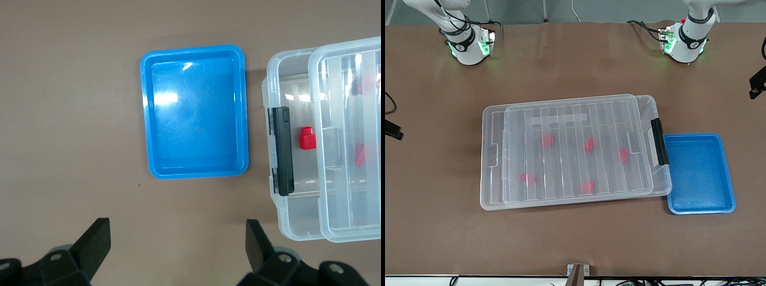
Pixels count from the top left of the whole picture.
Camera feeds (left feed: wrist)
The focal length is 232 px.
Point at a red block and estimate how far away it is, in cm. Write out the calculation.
Location: (306, 137)
Opposite edges: (307, 126), (307, 150)
Size in pixels = 150 - 126 = 24 px
Physical size ≈ 5.9 cm
Depth = focal length · physical size / size in pixels = 232 · 5.9 / 24 = 57.0 cm
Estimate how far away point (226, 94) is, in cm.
60.8
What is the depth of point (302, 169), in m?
0.622
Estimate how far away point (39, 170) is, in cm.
65.9
